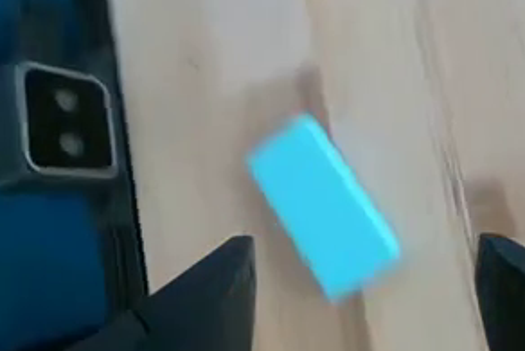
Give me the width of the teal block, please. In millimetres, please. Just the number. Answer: 32
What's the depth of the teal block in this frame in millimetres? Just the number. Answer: 204
